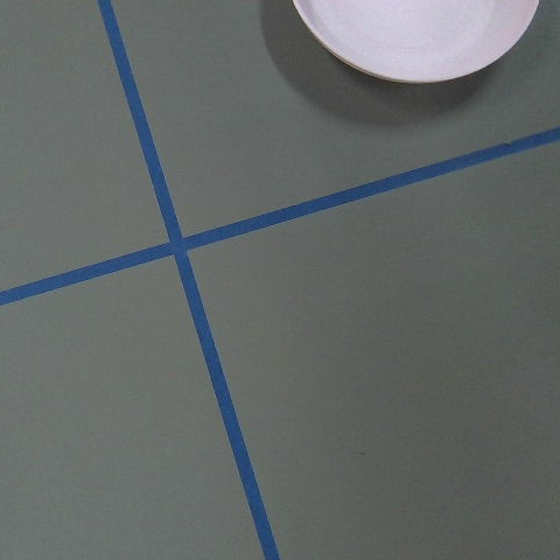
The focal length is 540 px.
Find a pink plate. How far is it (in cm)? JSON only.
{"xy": [419, 41], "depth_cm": 42.7}
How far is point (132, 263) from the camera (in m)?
0.408
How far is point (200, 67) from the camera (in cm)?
42.6
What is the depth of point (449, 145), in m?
0.421
